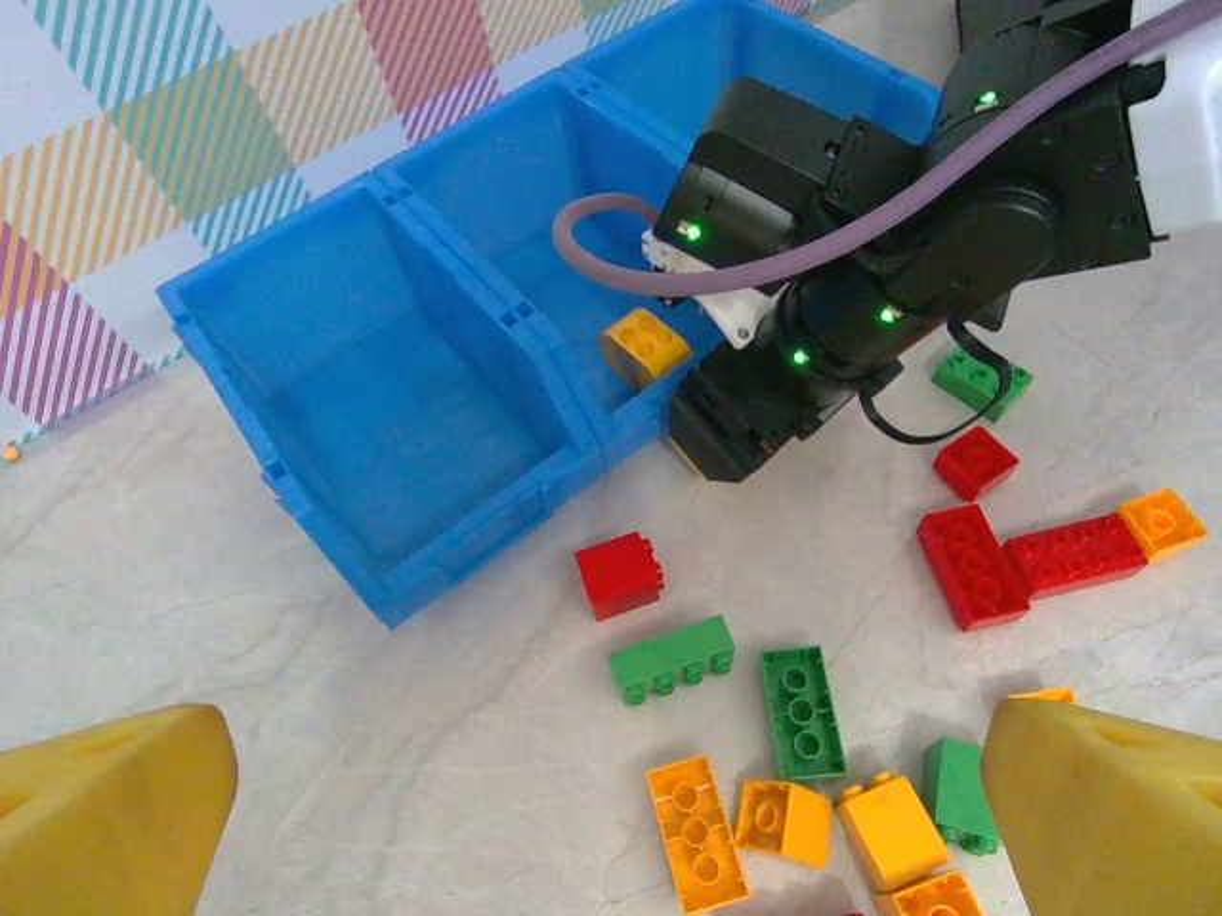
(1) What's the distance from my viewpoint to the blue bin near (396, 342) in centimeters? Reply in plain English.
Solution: Looking through the camera, the blue bin near (396, 342) is about 54.9 centimeters away.
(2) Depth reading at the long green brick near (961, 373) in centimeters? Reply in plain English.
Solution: Seen from the camera, the long green brick near (961, 373) lies at a depth of 46.6 centimeters.
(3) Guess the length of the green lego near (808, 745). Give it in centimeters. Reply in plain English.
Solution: The estimated length of the green lego near (808, 745) is 6.3 centimeters.
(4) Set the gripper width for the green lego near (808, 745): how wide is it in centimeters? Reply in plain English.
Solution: The true width of the green lego near (808, 745) is 3.2 centimeters.
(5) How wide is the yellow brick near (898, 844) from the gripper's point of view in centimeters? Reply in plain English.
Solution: The real width of the yellow brick near (898, 844) is roughly 3.7 centimeters.
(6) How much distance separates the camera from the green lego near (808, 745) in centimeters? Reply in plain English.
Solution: The green lego near (808, 745) is at a depth of 36.9 centimeters.
